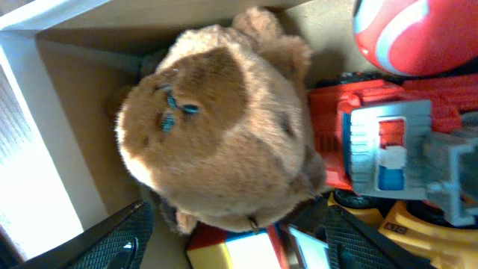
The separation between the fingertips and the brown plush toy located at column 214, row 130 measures 0.04 meters.
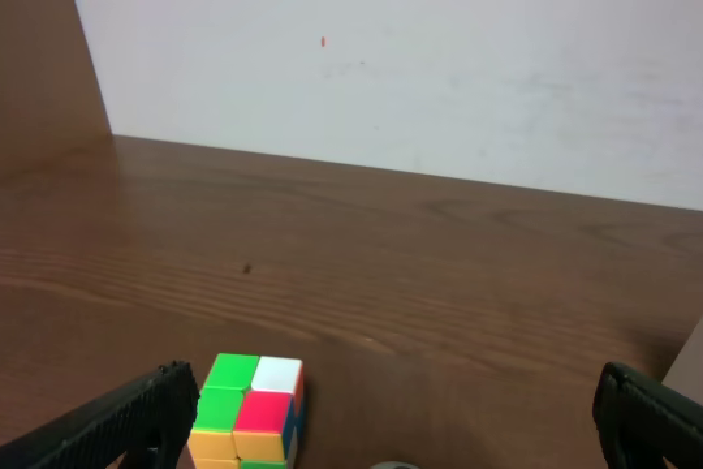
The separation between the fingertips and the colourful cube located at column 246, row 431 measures 0.15 meters.
